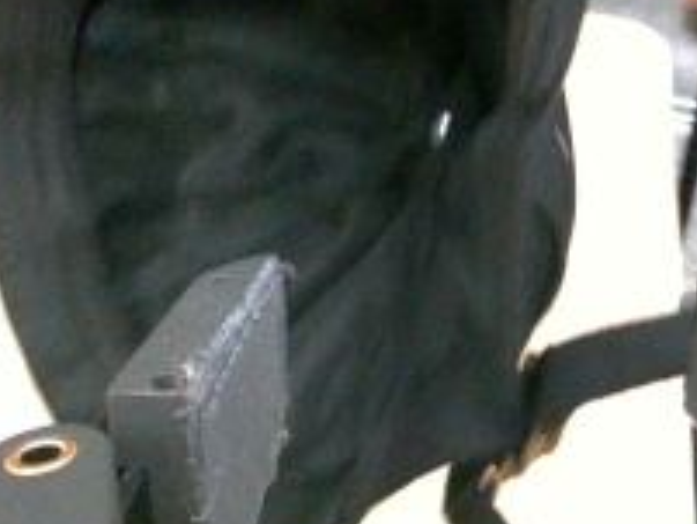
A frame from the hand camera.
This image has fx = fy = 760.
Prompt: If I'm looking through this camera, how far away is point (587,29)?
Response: 38.3 centimeters

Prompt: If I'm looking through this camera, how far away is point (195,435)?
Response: 6.9 centimeters

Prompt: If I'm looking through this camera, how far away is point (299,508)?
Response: 22.1 centimeters

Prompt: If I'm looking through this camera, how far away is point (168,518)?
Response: 7.1 centimeters

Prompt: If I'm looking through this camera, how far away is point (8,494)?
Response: 6.0 centimeters

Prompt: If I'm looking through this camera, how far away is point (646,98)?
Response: 35.3 centimeters

